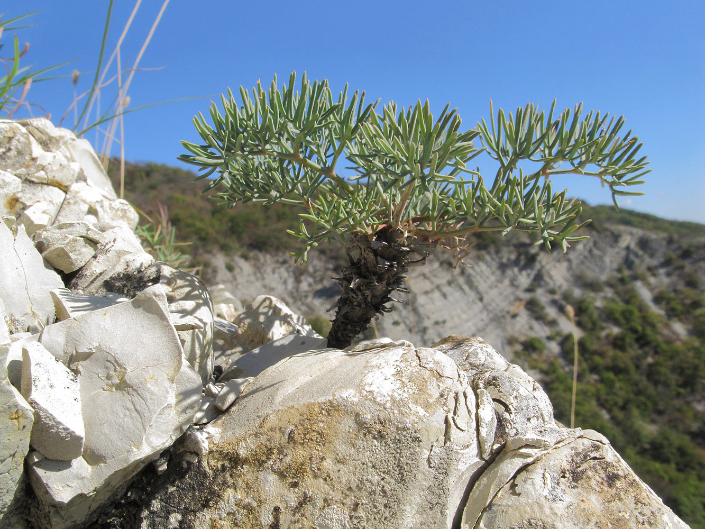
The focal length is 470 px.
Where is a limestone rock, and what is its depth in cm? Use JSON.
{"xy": [501, 389], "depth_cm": 22.5}
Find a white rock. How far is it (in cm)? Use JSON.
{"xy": [190, 315], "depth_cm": 25.1}
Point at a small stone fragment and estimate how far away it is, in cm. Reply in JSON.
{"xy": [51, 403], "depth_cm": 18.7}
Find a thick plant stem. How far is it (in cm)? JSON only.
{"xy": [368, 282], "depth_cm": 26.2}
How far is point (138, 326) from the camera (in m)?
0.22
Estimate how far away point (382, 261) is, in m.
0.26
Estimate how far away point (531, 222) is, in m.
0.22
